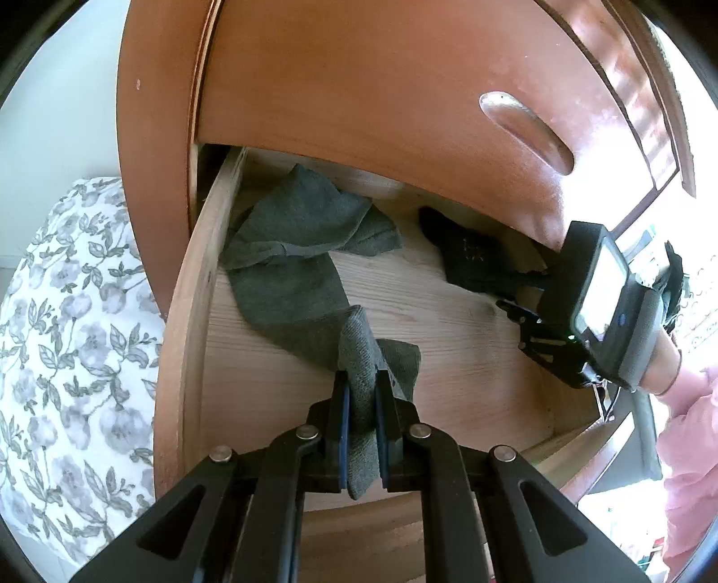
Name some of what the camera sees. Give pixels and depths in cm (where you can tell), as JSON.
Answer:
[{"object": "grey sock", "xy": [292, 287], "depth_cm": 18.1}, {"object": "black sock", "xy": [471, 256], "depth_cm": 29.1}, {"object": "floral bedspread", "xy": [67, 337]}, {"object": "recessed handle", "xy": [525, 130], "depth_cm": 11.7}, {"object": "open wooden drawer", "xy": [449, 323], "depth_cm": 25.0}]

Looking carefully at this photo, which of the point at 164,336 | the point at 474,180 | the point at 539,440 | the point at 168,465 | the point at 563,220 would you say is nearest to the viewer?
the point at 168,465

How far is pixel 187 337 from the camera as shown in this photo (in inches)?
3.86

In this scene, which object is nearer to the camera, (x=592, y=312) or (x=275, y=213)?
(x=592, y=312)

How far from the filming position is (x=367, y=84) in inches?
3.84

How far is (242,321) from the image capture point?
17.1cm

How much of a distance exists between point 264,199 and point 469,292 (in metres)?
0.228

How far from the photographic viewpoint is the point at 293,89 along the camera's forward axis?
9.5 centimetres

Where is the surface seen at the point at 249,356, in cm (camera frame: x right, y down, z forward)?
(-6.8, 3.0, 16.2)

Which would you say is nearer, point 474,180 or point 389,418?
point 389,418

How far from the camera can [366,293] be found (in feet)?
0.748

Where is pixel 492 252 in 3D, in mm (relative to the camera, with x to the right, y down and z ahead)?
(166, -69, 306)

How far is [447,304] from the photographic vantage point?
0.263 meters

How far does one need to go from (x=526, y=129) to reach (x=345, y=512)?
0.809 ft

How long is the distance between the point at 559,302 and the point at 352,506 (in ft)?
0.579

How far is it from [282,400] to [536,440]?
253 mm

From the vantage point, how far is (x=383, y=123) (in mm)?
117

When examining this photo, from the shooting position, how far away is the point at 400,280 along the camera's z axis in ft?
0.827
